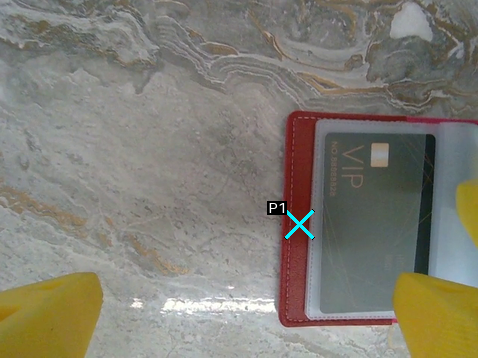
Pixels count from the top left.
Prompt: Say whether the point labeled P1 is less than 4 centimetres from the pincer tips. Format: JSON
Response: {"value": false}

